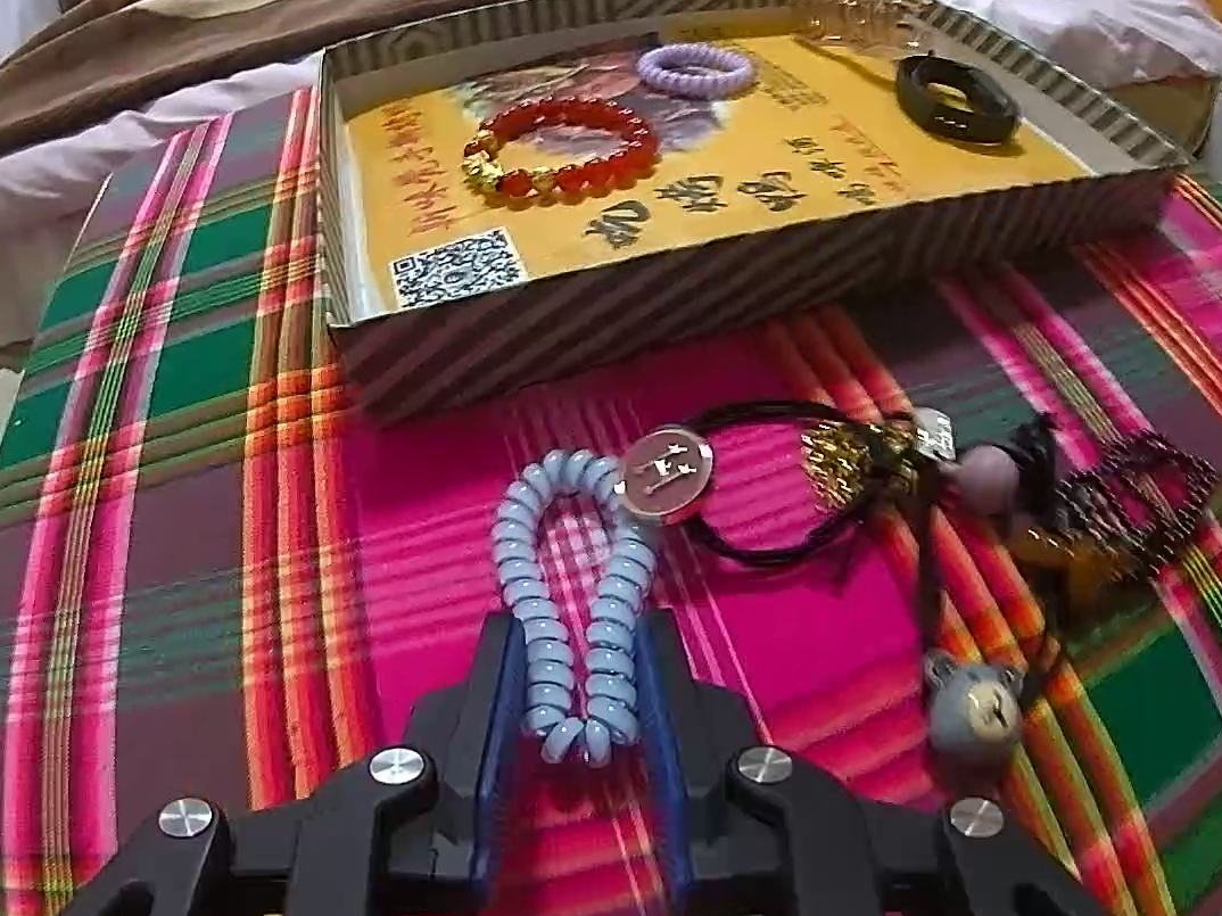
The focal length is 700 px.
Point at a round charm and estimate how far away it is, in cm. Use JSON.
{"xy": [663, 481], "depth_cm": 14.0}
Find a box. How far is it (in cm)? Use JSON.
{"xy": [436, 354], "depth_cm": 15.9}
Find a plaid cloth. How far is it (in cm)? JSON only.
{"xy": [222, 579], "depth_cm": 15.0}
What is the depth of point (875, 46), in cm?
28.1
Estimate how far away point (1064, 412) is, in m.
0.163
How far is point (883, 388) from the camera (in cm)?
17.2
